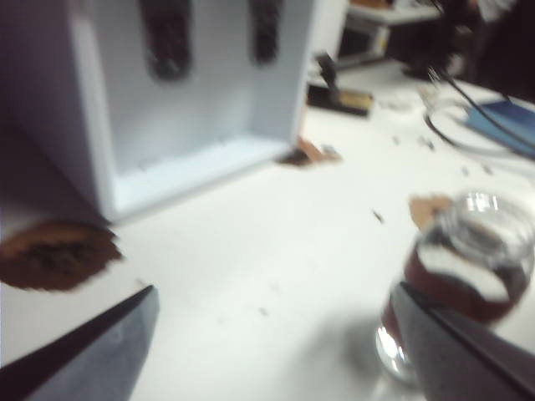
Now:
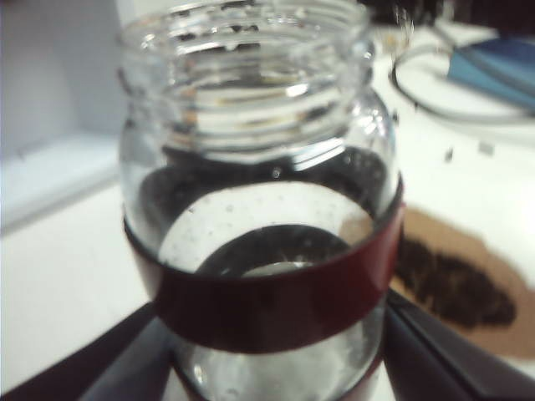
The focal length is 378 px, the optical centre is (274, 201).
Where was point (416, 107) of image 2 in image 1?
[442, 139]
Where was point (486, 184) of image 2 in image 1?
[486, 188]
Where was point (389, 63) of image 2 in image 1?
[424, 107]
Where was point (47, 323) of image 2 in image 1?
[262, 224]
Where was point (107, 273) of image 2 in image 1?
[284, 206]
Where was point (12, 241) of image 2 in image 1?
[224, 186]
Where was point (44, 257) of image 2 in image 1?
[246, 196]
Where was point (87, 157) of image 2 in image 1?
[257, 146]
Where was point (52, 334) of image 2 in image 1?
[267, 229]
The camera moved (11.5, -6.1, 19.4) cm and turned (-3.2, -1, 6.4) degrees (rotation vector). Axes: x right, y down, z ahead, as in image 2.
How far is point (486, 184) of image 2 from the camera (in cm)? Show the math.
Same point in image 1: (486, 188)
Lens distortion: small
Without the rotation = (486, 188) rotated by (3.2, 1, -6.4) degrees = (492, 142)
Shift in y = 142 − 184 = -42 px
Pixels from centre = 142 − 201 = -59 px
Depth = (focal length × move down − pixels from centre × move ahead) / shift = (378 × (-6.1) − (-59) × 19.4) / (-42) = (-2305.8 − (-1144.6)) / (-42) = -1161.2 / (-42) = 27.6 cm
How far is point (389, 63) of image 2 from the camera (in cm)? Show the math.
Same point in image 1: (424, 107)
Lens distortion: small
Without the rotation = (424, 107) rotated by (3.2, 1, -6.4) degrees = (421, 67)
Shift in x = 421 − 389 = 32 px
Pixels from centre = 421 − 274 = 147 px
Depth = (focal length × move right − pixels from centre × move ahead) / shift = (378 × 11.5 − 147 × 19.4) / 32 = (4347 − 2851.8) / 32 = 1495.2 / 32 = 46.7 cm
